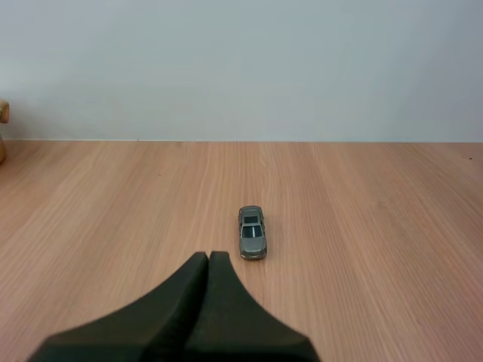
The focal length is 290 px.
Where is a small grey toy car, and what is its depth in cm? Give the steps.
Pixel: (250, 224)
Opposite edges: (239, 233), (264, 232)
Span in the image = √((264 − 239)² + (233 − 232)²) = 25 px
Actual span ≈ 2.5 cm
Distance from the camera = focal length × actual span ÷ span in the image = 290 × 2.5 ÷ 25 = 29.0 cm
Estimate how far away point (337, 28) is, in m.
0.388
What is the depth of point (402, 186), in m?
0.378
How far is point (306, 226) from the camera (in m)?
0.318
